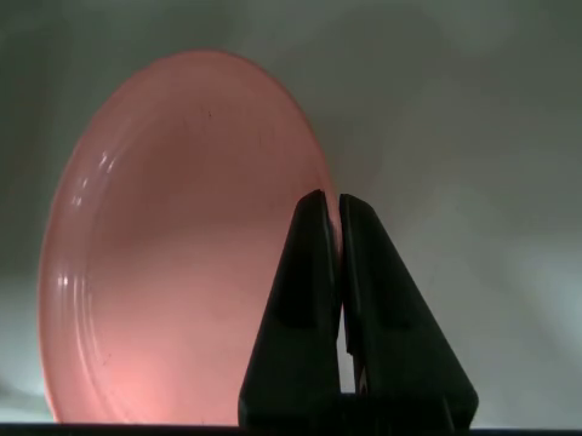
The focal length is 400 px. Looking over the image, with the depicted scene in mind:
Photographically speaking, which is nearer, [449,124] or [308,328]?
[308,328]

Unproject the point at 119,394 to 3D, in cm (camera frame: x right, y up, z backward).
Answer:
(-7.5, -7.7, -17.6)

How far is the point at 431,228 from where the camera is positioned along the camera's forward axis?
215mm

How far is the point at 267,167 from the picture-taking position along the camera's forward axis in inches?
5.76

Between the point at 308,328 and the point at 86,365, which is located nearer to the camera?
the point at 308,328

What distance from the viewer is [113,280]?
0.189 meters

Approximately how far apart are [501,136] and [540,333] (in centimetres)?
11.6

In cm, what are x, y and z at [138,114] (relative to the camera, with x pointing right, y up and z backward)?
(-6.8, 4.7, -18.0)

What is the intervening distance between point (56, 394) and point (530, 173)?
25.7cm

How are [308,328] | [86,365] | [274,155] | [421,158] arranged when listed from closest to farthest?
[308,328], [274,155], [86,365], [421,158]

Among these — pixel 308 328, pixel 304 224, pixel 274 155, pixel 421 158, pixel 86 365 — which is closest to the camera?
pixel 308 328

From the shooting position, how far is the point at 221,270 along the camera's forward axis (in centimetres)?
15.8

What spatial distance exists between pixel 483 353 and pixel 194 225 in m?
0.136

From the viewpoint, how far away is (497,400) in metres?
0.159

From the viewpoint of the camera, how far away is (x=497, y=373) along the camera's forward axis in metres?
0.164

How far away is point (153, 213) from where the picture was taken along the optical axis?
180mm

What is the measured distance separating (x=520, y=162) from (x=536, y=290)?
75mm

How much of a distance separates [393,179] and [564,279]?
0.103m

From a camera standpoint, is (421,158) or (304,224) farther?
(421,158)

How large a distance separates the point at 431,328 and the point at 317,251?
33 mm

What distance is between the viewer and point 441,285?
0.195m

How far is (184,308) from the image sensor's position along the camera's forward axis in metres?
0.166

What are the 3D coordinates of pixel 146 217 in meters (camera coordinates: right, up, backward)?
(-0.066, 0.000, -0.183)
